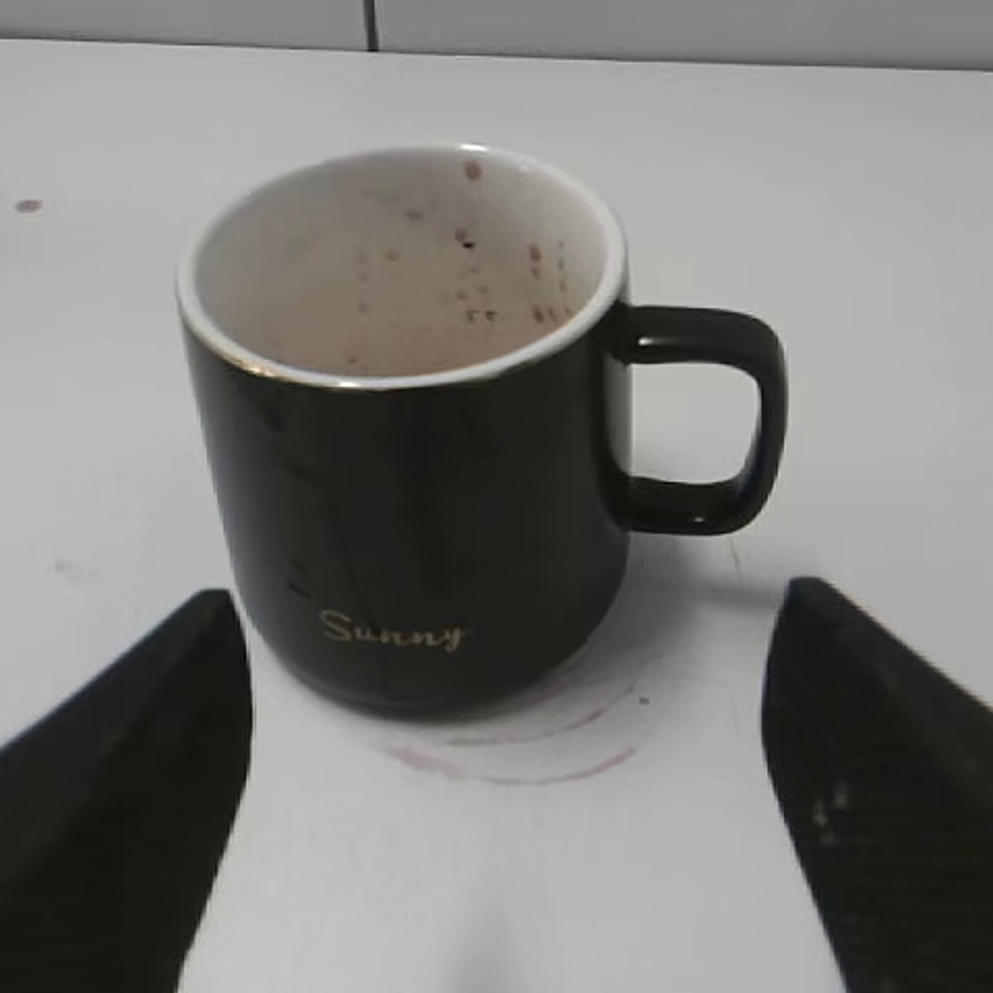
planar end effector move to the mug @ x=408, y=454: 1.6 cm to the left / 0.7 cm up
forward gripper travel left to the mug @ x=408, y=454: 4.8 cm
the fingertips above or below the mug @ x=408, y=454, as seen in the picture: below
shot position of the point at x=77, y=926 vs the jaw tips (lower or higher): lower
